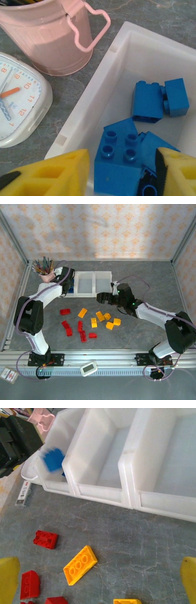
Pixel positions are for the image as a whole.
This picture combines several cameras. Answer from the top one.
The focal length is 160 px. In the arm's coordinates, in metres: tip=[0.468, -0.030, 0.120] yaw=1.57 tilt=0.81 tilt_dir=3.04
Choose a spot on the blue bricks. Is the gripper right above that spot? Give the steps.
Blue bricks: pixel (147, 102)
Spot straight below the gripper: (112, 156)
Error right in the image ≈ 0.036 m
Error up in the image ≈ 0.056 m
Image right, in the arm's axes = (cos(yaw), sin(yaw)) = (cos(1.57), sin(1.57)) = (0.001, 1.000)
Image up, in the arm's axes = (-sin(yaw), cos(yaw)) = (-1.000, 0.001)
Move = error right × image right + error up × image up = 0.036 × (0.001, 1.000) + 0.056 × (-1.000, 0.001) = (-0.056, 0.036) m
Goal = tip + move = (0.468, -0.030) + (-0.056, 0.036) = (0.412, 0.006) m
Distance to move = √((-0.056)² + 0.036²) = 0.067 m
Lined up (within 0.02 m)? 0.067 ≥ 0.02, so no
